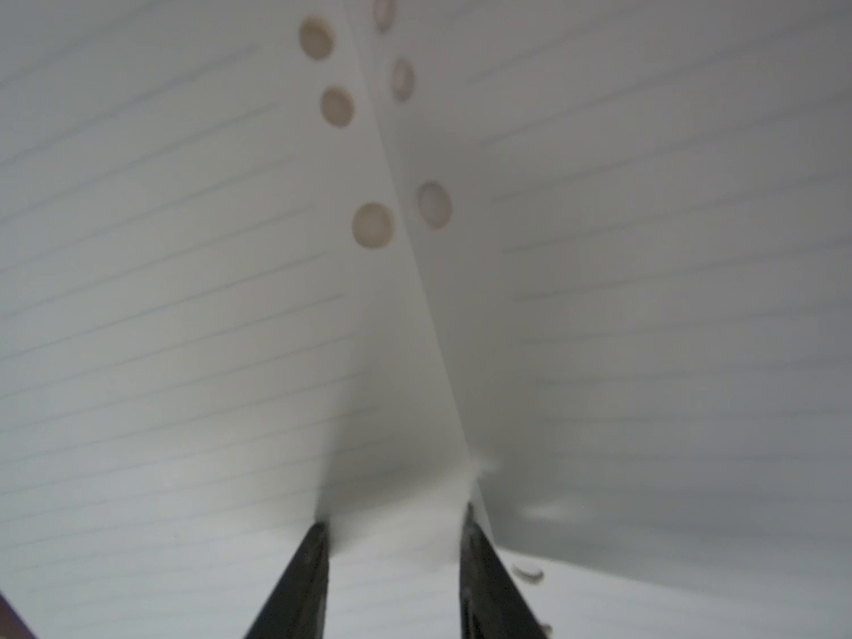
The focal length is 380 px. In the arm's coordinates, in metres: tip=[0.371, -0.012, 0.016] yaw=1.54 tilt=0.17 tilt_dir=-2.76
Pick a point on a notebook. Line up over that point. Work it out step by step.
Notebook: at (371, 256)
Spot straight below the gripper: (393, 540)
Gap right in the image ~ -0.004 m
Gap up in the image ~ 0.067 m
Image right, in the arm's axes = (cos(yaw), sin(yaw)) = (cos(1.54), sin(1.54)) = (0.031, 1.000)
Image up, in the arm's axes = (-sin(yaw), cos(yaw)) = (-1.000, 0.031)
Move = gap right * image right + gap up * image up = -0.004 * (0.031, 1.000) + 0.067 * (-1.000, 0.031) = (-0.067, -0.002) m
Goal = tip + move = (0.371, -0.012) + (-0.067, -0.002) = (0.304, -0.014) m
Length of the move = sqrt((-0.067)**2 + (-0.002)**2) = 0.067 m
Lined up to begin with (within 0.02 m)? 0.067 >= 0.02, so no
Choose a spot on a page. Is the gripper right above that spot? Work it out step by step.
Page: at (670, 164)
Spot straight below the gripper: (393, 540)
Gap right in the image ~ 0.042 m
Gap up in the image ~ 0.081 m
Image right, in the arm's axes = (cos(yaw), sin(yaw)) = (cos(1.54), sin(1.54)) = (0.031, 1.000)
Image up, in the arm's axes = (-sin(yaw), cos(yaw)) = (-1.000, 0.031)
Move = gap right * image right + gap up * image up = 0.042 * (0.031, 1.000) + 0.081 * (-1.000, 0.031) = (-0.080, 0.045) m
Goal = tip + move = (0.371, -0.012) + (-0.080, 0.045) = (0.291, 0.033) m
Length of the move = sqrt((-0.080)**2 + 0.045**2) = 0.092 m
Lined up (within 0.02 m)? 0.092 >= 0.02, so no
